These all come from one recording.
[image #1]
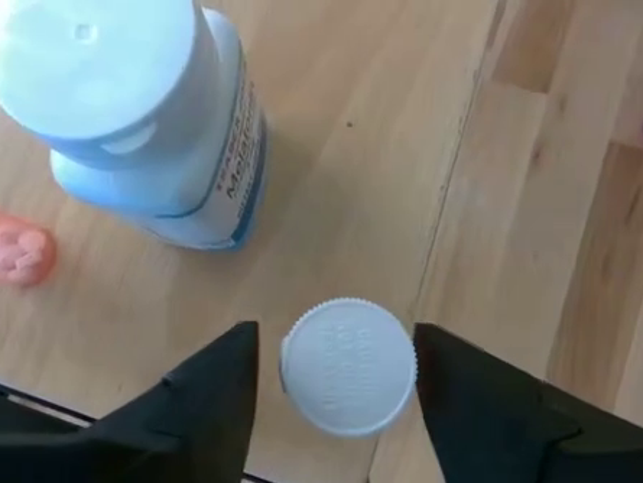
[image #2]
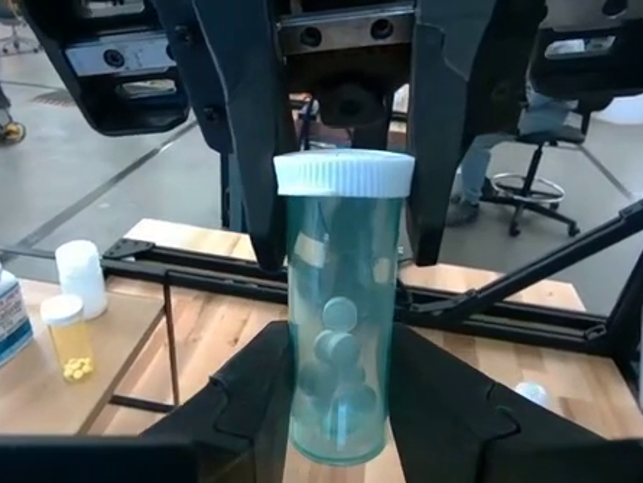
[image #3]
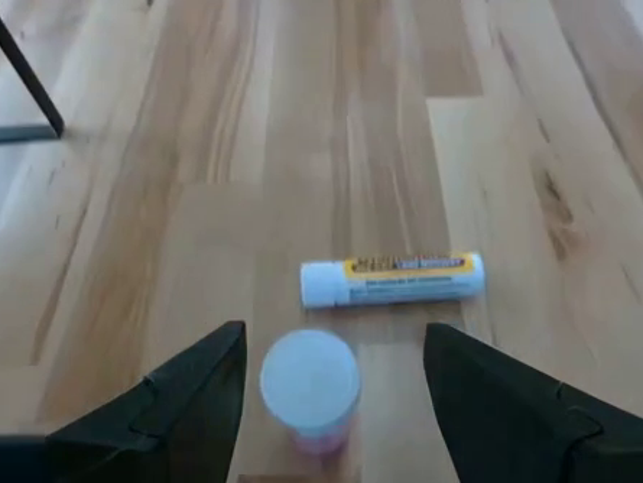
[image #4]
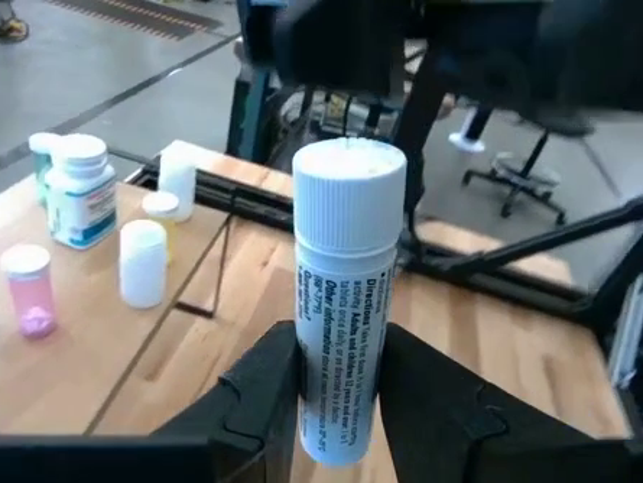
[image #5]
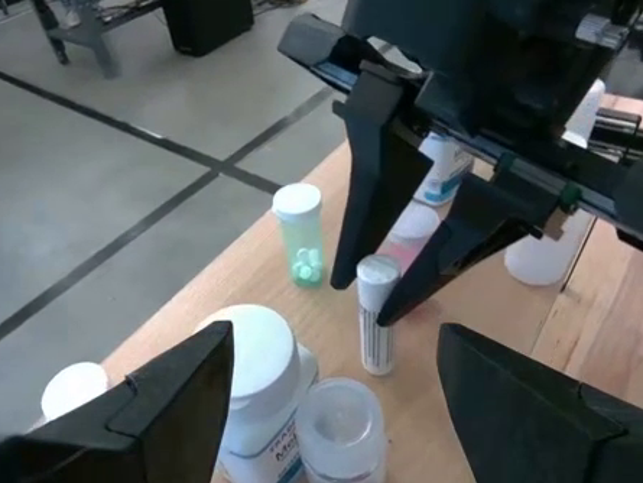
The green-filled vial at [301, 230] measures 0.023 m across.
